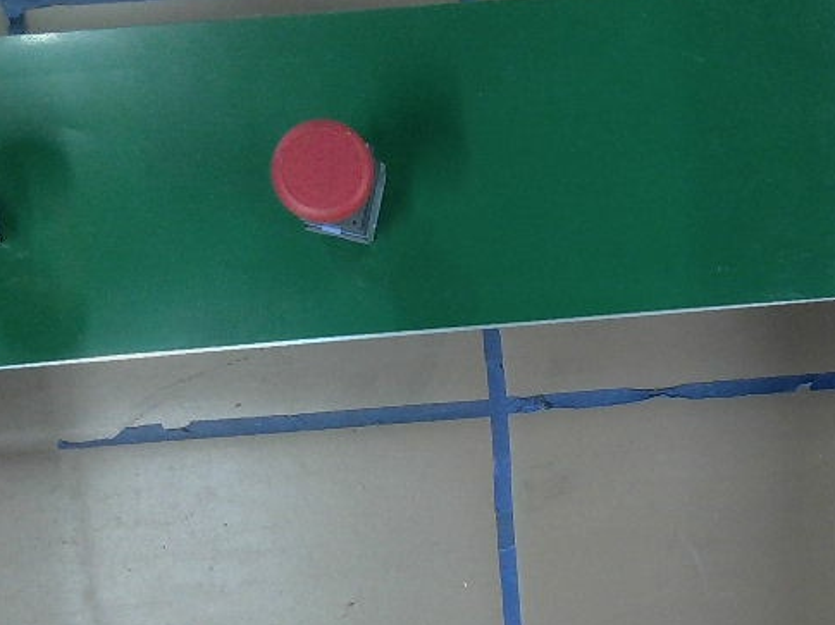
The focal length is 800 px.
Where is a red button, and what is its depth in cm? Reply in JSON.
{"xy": [322, 167], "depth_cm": 31.2}
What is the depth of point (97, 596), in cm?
46.3
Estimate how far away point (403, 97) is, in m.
0.372
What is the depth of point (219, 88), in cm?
37.0
